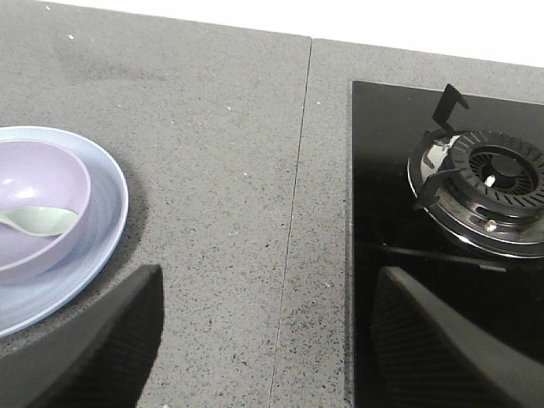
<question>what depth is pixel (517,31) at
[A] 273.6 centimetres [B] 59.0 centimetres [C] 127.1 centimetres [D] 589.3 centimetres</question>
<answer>B</answer>
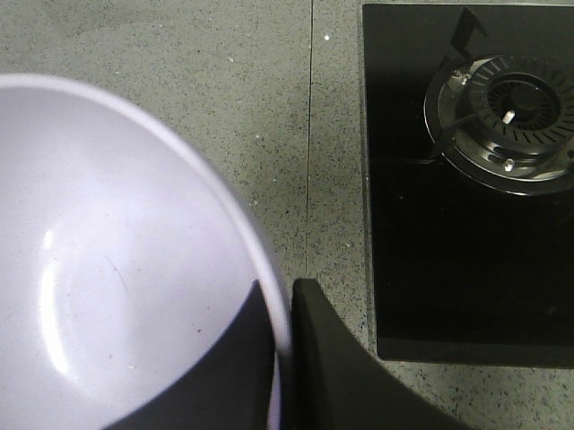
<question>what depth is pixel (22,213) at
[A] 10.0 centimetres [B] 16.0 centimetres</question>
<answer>B</answer>
